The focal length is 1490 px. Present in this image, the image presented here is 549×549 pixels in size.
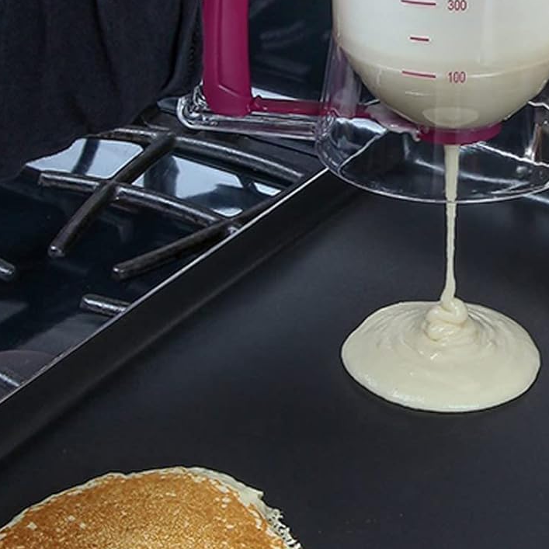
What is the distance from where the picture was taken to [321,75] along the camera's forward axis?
103 cm

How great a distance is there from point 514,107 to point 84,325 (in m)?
0.31

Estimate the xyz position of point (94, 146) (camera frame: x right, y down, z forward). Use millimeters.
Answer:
(-127, -90, 1049)

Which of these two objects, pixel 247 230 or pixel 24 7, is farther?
pixel 247 230

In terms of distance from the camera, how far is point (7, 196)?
39.2 inches

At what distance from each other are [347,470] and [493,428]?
0.27 feet

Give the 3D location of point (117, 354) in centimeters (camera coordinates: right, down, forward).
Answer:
(-9, 4, 84)

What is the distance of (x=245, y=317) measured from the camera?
2.86 feet

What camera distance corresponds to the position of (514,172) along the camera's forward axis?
2.72 ft

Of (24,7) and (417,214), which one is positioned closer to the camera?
(24,7)

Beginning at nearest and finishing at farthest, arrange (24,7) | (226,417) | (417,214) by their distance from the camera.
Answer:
(24,7)
(226,417)
(417,214)

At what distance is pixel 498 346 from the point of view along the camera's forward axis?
821mm

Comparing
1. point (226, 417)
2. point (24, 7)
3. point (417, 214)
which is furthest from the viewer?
point (417, 214)

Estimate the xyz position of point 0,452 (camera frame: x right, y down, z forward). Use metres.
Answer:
(-0.14, 0.09, 0.78)

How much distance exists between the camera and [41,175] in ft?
3.29

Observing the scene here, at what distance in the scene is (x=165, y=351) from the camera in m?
0.85

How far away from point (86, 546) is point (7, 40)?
24cm

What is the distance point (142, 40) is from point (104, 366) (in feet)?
0.67

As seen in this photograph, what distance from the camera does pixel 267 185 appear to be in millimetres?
1003

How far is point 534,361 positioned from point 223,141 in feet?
1.04

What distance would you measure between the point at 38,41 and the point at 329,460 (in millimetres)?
258

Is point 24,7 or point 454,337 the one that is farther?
point 454,337

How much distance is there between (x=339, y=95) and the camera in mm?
810
